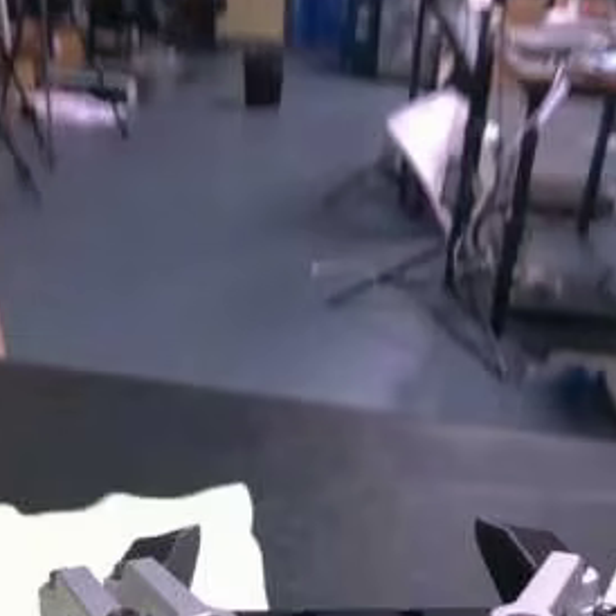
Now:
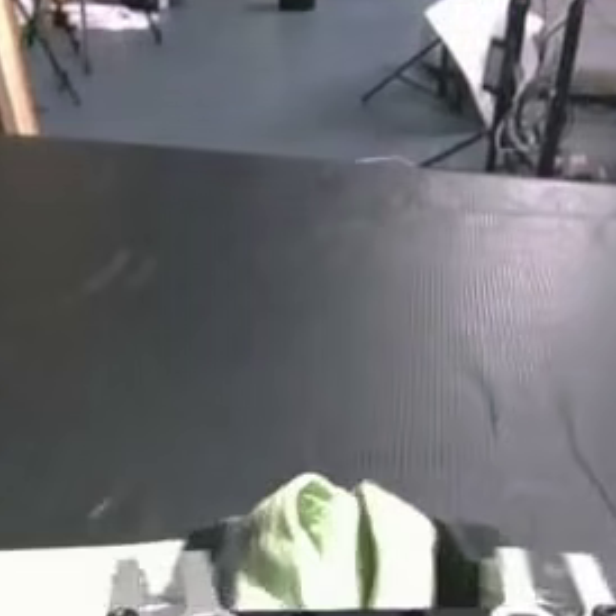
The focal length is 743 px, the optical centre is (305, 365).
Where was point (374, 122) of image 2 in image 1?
[332, 225]
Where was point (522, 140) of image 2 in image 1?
[480, 255]
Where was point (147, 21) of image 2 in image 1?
[113, 114]
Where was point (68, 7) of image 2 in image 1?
[35, 97]
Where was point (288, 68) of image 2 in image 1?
[252, 167]
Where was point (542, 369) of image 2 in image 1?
out of view
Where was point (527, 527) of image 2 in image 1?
out of view
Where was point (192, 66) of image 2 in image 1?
[156, 162]
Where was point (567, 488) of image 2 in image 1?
out of view
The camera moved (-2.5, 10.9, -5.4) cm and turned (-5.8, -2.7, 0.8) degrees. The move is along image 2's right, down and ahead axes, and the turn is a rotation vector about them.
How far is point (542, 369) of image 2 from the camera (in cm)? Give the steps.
In image 1: out of view, so can't triangulate
Depth ≈ 30.5 cm
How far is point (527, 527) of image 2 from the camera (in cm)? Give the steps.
In image 1: out of view, so can't triangulate
Depth ≈ 23.9 cm
